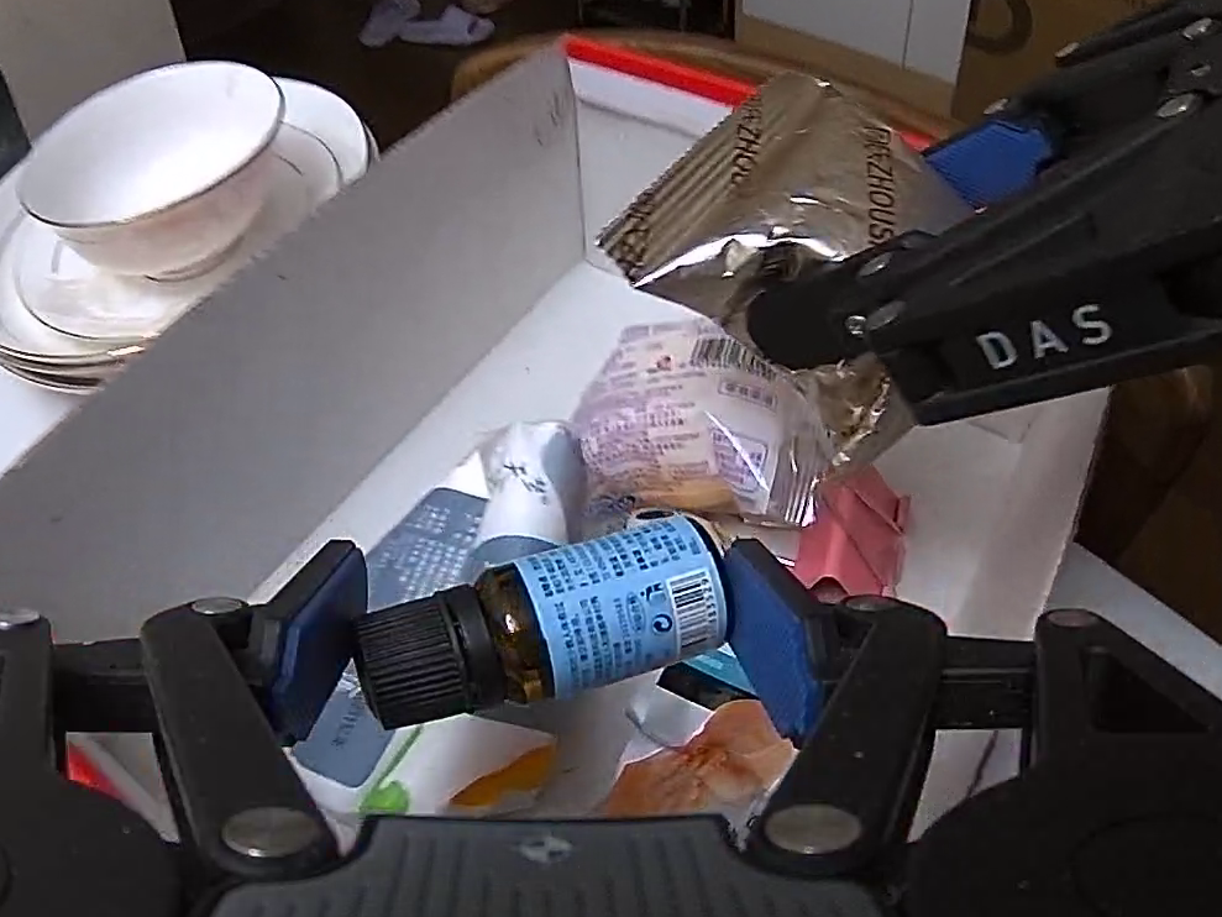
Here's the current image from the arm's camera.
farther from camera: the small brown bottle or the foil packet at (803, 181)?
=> The foil packet.
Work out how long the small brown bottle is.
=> 5.7 cm.
